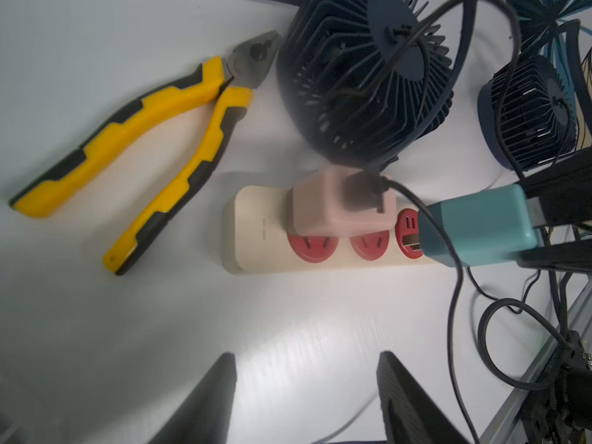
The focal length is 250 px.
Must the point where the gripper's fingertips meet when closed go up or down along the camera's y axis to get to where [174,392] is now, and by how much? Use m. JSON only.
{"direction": "down", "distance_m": 0.032}

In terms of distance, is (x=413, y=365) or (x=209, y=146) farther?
(x=413, y=365)

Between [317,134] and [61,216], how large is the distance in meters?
0.151

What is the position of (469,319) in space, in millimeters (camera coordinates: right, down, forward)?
(183, 96, 255)

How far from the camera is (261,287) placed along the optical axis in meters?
0.159

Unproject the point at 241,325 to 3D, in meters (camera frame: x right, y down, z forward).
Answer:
(-0.032, 0.058, 0.151)

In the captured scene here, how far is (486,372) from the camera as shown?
10.04 inches

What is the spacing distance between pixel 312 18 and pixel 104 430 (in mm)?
227

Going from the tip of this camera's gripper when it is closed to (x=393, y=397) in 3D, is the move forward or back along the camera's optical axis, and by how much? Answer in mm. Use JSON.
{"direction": "back", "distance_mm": 19}

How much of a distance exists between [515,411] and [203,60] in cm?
43.6

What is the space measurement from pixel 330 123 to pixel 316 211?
3.44 inches

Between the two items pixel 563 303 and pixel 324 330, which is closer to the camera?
pixel 324 330

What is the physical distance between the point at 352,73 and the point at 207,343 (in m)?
0.168

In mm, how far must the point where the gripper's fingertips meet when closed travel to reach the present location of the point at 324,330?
84

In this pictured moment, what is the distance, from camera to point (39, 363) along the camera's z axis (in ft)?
0.364

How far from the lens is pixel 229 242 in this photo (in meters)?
0.138

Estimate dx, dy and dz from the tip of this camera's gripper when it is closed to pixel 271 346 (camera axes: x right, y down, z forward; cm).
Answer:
(-1.9, 2.3, 6.1)

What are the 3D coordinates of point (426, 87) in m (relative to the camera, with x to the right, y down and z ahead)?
(0.088, -0.085, 0.164)

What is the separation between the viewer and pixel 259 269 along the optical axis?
132 millimetres

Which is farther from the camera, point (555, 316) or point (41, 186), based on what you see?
point (555, 316)

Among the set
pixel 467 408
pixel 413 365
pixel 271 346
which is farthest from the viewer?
pixel 467 408

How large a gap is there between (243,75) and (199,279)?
121mm

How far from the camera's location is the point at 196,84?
0.144 metres

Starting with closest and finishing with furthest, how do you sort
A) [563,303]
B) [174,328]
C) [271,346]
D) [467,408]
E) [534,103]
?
[174,328]
[271,346]
[467,408]
[534,103]
[563,303]

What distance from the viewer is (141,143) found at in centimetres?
14.1

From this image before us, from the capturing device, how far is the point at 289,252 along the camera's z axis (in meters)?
0.141

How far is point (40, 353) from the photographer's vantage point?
0.366 ft
